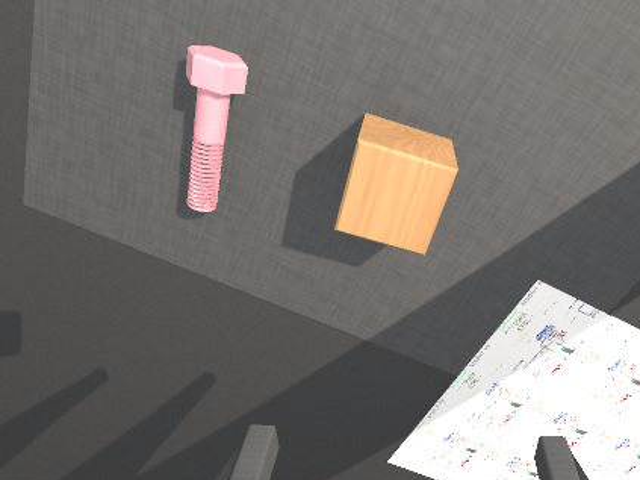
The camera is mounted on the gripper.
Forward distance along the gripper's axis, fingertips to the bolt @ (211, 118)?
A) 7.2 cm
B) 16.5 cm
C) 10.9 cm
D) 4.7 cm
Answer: B) 16.5 cm
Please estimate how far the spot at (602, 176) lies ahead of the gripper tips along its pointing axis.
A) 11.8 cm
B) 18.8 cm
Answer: B) 18.8 cm
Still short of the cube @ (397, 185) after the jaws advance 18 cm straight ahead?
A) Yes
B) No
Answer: B) No
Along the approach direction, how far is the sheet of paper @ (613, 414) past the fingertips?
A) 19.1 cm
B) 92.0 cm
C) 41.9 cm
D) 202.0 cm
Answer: A) 19.1 cm
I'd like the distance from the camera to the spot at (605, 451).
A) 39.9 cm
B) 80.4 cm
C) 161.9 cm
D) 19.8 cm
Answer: A) 39.9 cm
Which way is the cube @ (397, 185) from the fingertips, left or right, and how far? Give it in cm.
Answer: 0.7 cm to the left
